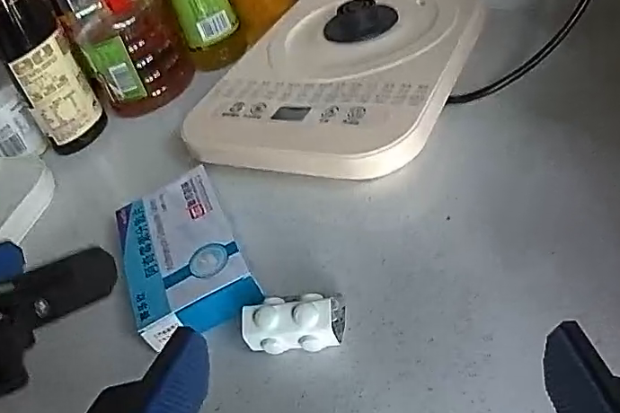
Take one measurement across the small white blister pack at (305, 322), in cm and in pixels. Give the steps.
Physical size ≈ 4.6 cm
Opposite edges: (240, 327), (344, 320)
Size in the image = √((344 − 240)² + (327 − 320)²) = 104 px
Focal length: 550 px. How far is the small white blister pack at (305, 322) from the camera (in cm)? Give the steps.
Distance from the camera = focal length × physical size / size in the image = 550 × 4.6 / 104 = 24.3 cm
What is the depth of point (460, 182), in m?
0.298
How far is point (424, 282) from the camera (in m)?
0.255
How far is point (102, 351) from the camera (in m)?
0.265
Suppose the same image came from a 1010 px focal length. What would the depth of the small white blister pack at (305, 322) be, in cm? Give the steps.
Distance from the camera = focal length × physical size / size in the image = 1010 × 4.6 / 104 = 44.7 cm
